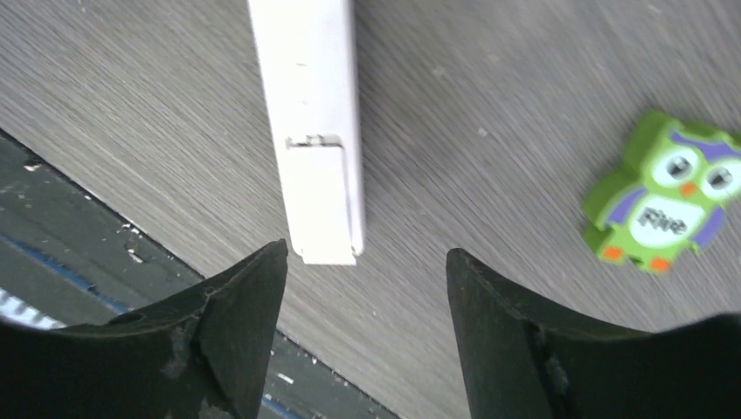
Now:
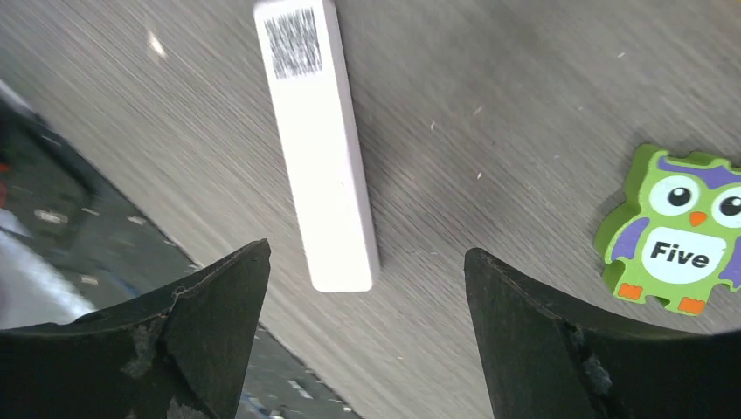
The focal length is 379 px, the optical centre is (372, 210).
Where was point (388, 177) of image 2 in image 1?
[379, 129]
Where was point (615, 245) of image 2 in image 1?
[611, 213]
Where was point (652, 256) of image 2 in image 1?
[639, 222]
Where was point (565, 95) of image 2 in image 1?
[588, 50]
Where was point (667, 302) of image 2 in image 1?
[640, 263]
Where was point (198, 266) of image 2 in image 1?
[132, 225]
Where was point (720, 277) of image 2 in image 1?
[691, 241]
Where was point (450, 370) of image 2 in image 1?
[424, 322]
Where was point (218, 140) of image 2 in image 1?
[152, 68]
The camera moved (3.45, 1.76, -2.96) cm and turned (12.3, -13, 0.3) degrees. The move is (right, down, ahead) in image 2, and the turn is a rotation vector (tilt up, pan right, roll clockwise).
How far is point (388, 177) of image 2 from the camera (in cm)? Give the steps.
Match in image 1: (379, 129)
Lens distortion: small
With the camera's turn undone = (379, 129) rotated by (-12.3, 13, -0.3) degrees = (466, 210)
Parallax in x = 466 - 388 = 78 px
Pixels from centre = 466 - 372 = 94 px
Depth = (focal length * move right - pixels from centre * move ahead) / parallax = (379 * 3.45 - 94 * (-2.96)) / 78 = (1307.55 - (-278.24)) / 78 = 1585.79 / 78 = 20.3 cm
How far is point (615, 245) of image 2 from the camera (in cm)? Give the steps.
Match in image 1: (611, 213)
Lens distortion: small
With the camera's turn undone = (611, 213) rotated by (-12.3, 13, -0.3) degrees = (764, 304)
Parallax in x = 764 - 615 = 149 px
Pixels from centre = 764 - 372 = 392 px
Depth = (focal length * move right - pixels from centre * move ahead) / parallax = (379 * 3.45 - 392 * (-2.96)) / 149 = (1307.55 - (-1160.32)) / 149 = 2467.87 / 149 = 16.6 cm
